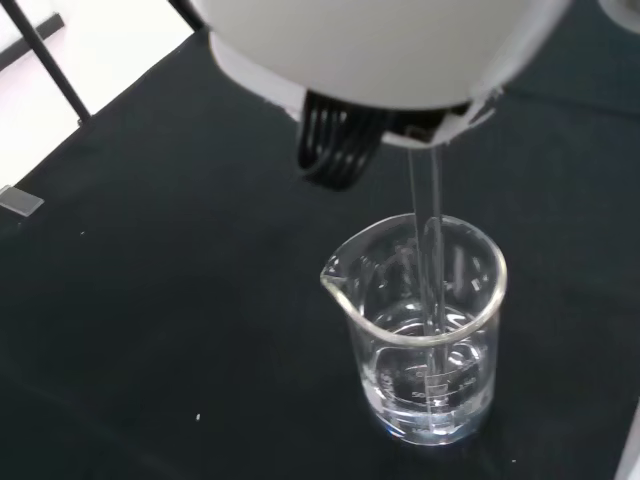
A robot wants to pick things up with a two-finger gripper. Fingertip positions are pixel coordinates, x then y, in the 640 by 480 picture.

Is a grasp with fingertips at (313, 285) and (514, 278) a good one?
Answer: Yes

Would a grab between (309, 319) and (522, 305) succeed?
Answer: Yes

